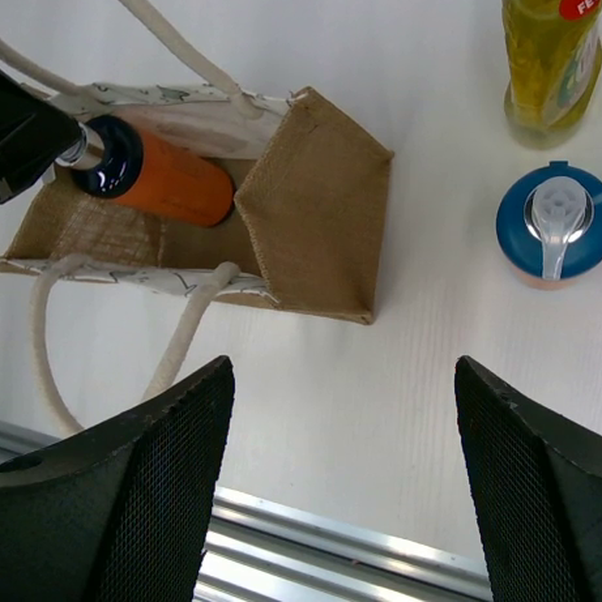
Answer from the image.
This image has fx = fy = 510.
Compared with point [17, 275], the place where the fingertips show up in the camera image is lower.
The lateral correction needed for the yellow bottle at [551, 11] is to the right.
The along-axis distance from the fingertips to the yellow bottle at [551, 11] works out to 16 cm.
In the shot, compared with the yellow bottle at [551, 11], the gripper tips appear lower.
